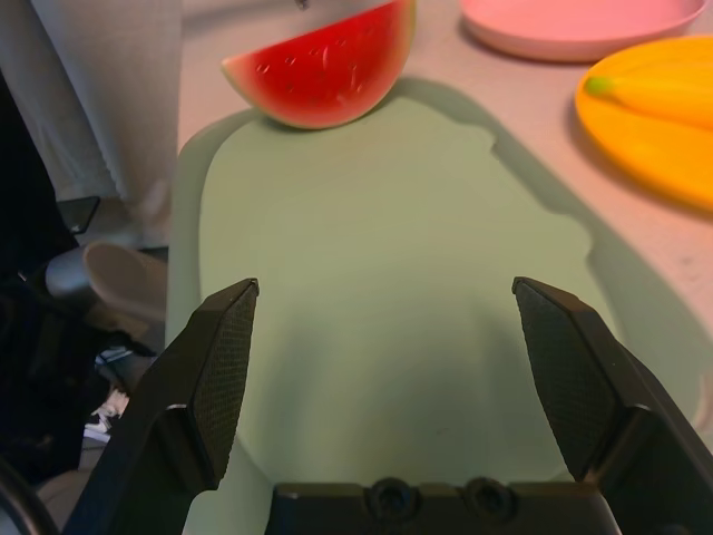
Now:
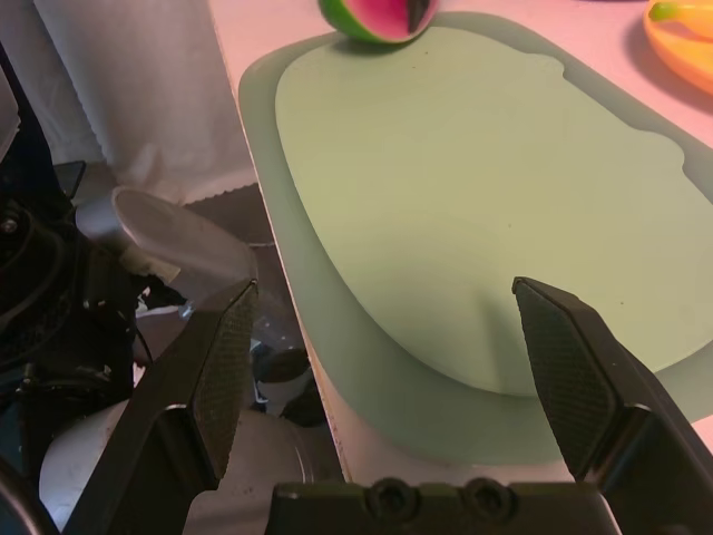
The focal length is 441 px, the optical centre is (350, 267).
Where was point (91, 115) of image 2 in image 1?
[106, 154]
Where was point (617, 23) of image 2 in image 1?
[561, 93]
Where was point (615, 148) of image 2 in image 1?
[526, 230]
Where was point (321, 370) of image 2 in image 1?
hidden
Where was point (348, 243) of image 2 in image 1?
hidden
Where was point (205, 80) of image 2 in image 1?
hidden
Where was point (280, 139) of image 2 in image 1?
[202, 210]
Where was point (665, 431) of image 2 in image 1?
on the gripper
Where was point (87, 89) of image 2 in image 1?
[103, 130]
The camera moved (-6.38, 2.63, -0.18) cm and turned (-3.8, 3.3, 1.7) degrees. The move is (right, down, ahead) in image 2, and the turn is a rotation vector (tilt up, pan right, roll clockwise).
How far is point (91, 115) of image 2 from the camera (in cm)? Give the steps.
Match in image 1: (106, 154)
Lens distortion: small
With the camera's turn undone = (106, 154) rotated by (3.8, -3.3, -1.7) degrees = (63, 126)
Disparity in x = 63 - 91 = -28 px
Pixels from centre = 63 - 350 = -287 px
Depth = (focal length * move right - pixels from centre * move ahead) / disparity = (441 * (-6.38) - (-287) * (-0.18)) / (-28) = (-2813.58 - 51.66) / (-28) = -2865.24 / (-28) = 102.3 cm
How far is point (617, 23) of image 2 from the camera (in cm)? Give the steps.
Match in image 1: (561, 93)
Lens distortion: small
With the camera's turn undone = (561, 93) rotated by (3.8, -3.3, -1.7) degrees = (531, 57)
Disparity in x = 531 - 617 = -86 px
Pixels from centre = 531 - 350 = 181 px
Depth = (focal length * move right - pixels from centre * move ahead) / disparity = (441 * (-6.38) - 181 * (-0.18)) / (-86) = (-2813.58 - (-32.58)) / (-86) = -2781 / (-86) = 32.3 cm
